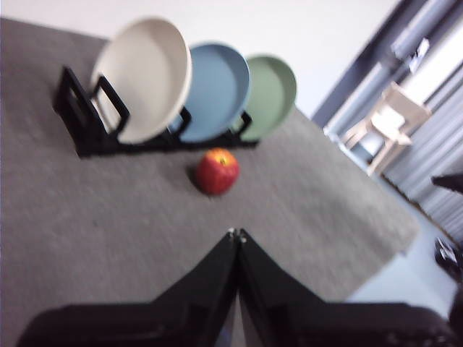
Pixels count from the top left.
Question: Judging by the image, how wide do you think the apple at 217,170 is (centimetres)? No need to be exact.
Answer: Around 7 centimetres across.

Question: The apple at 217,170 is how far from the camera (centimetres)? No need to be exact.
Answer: It's about 51 centimetres away.

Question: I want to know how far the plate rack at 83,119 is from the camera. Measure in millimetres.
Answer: 485 millimetres or so.

